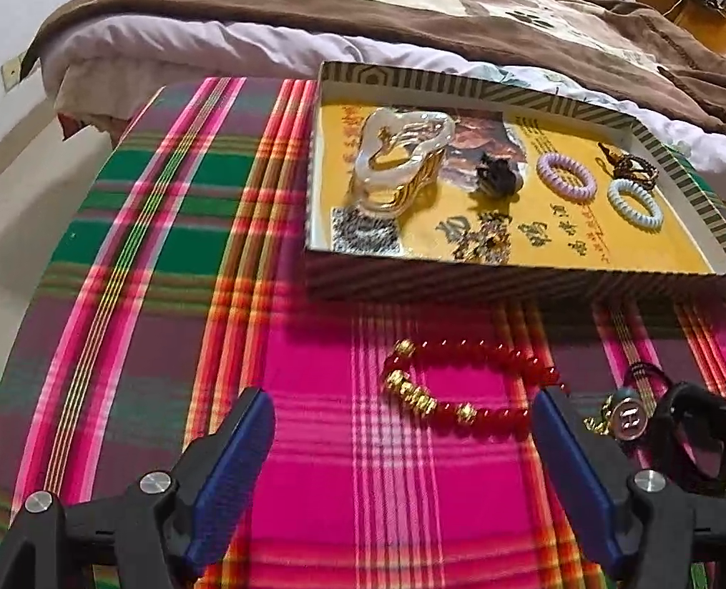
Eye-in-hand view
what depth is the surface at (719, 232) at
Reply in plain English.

Looking through the camera, the surface at (719, 232) is about 10.6 inches away.

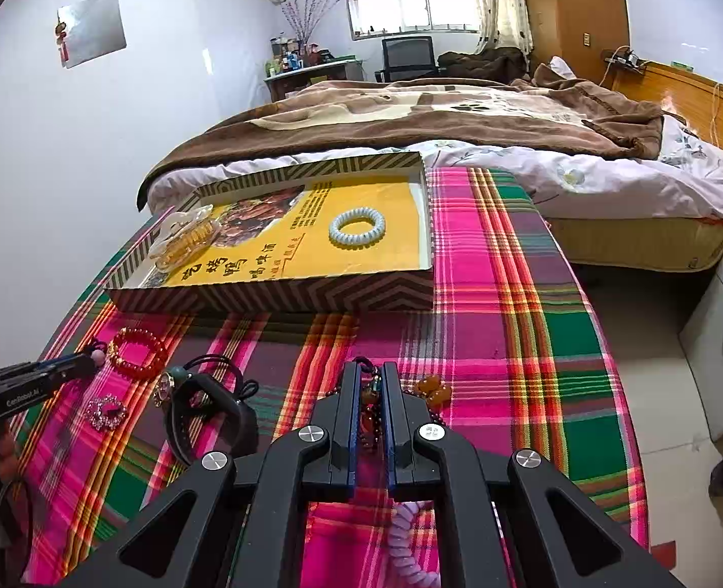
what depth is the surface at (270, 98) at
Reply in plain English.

Looking through the camera, the surface at (270, 98) is about 87.4 inches away.

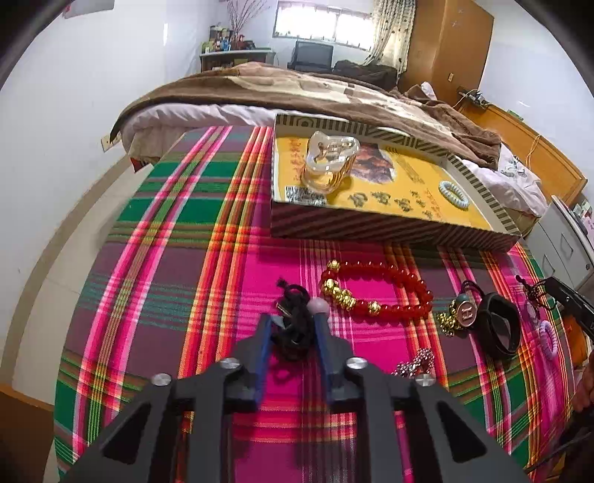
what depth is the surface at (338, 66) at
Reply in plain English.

Looking through the camera, the surface at (338, 66) is about 67.6 inches away.

